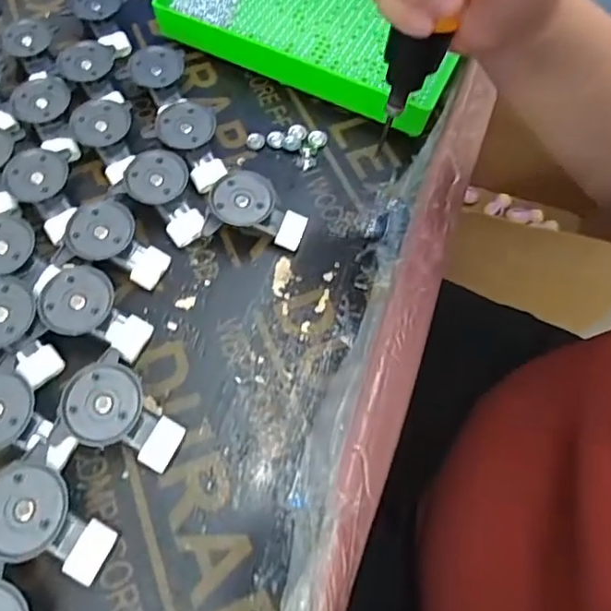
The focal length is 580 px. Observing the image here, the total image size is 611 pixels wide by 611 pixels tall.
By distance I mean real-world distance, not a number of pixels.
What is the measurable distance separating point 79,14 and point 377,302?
343 mm

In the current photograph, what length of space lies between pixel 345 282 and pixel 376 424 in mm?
94

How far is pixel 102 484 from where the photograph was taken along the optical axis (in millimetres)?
329

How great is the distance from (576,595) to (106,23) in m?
0.490

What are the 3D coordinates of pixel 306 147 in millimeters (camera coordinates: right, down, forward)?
(1, -121, 428)

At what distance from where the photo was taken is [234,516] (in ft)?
1.078

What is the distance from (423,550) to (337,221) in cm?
25.0

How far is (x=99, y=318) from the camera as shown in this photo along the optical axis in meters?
0.338

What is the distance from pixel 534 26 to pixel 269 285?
0.702ft

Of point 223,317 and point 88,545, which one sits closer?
point 88,545

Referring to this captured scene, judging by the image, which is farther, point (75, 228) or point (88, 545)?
point (75, 228)

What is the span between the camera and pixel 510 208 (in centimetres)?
126.9

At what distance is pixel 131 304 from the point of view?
1.216ft

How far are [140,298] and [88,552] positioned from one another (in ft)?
0.472

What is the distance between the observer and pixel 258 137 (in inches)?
16.90

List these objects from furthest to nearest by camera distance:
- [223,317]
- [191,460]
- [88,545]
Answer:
[223,317] → [191,460] → [88,545]

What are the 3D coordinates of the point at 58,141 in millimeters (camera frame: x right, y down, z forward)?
(-183, -121, 401)

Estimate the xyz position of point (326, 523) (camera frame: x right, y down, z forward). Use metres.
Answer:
(0.009, 0.111, 0.327)

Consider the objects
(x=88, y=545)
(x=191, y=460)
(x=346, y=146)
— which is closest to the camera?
(x=88, y=545)

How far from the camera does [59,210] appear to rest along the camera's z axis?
1.245ft

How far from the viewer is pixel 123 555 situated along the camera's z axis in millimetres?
315

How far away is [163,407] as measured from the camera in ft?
1.132

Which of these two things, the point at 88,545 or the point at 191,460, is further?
the point at 191,460
